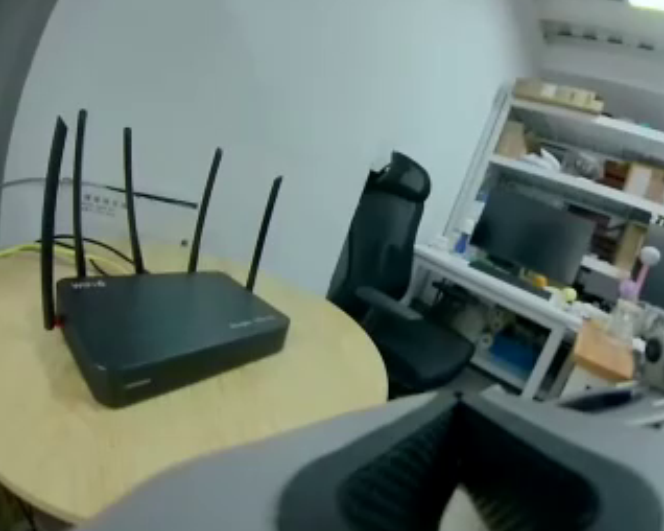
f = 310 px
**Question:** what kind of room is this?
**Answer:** It looks like an office or lab workspace with a desk, a monitor and cluttered shelves.

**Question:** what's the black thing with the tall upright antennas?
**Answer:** It's a Wi-Fi router.

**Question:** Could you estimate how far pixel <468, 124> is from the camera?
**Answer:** 1.58 meters.

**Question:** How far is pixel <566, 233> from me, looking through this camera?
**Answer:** 1.20 meters.

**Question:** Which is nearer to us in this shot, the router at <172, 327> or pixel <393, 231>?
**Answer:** The router at <172, 327>.

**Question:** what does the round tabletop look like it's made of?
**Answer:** It looks like light-coloured wood or a wood-effect laminate.

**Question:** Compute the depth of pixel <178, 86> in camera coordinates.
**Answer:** 0.58 meters.

